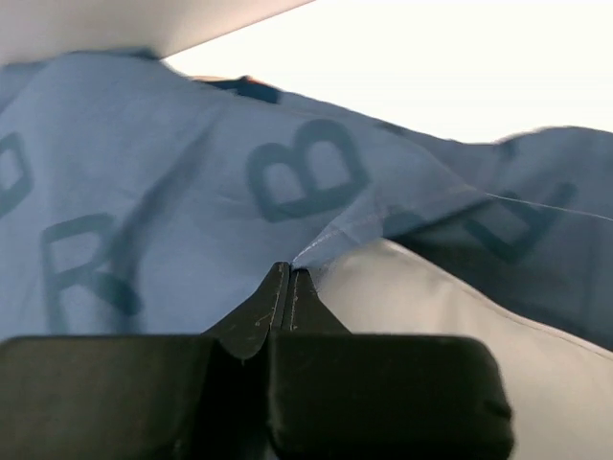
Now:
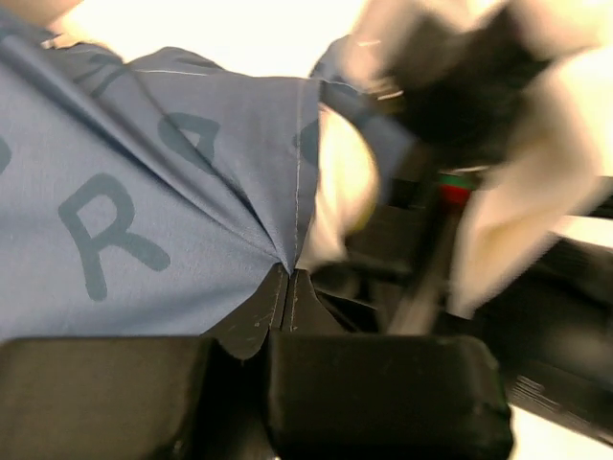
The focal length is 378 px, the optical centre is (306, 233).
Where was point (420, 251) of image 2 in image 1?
moved
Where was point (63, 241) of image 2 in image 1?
out of view
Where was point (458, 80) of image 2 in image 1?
moved
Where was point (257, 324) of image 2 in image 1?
on the gripper
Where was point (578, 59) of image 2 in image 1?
out of view
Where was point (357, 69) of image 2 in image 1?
moved
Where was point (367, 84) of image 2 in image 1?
moved
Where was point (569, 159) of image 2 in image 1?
out of view
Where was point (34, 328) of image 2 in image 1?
out of view
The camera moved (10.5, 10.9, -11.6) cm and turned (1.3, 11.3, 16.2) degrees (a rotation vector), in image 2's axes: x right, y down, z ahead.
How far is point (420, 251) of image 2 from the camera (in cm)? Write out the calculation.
Match in image 1: it moved, so can't triangulate
Depth by eye ≈ 9.5 cm
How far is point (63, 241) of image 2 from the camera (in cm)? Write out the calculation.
Match in image 1: out of view, so can't triangulate
Depth by eye ≈ 18.5 cm
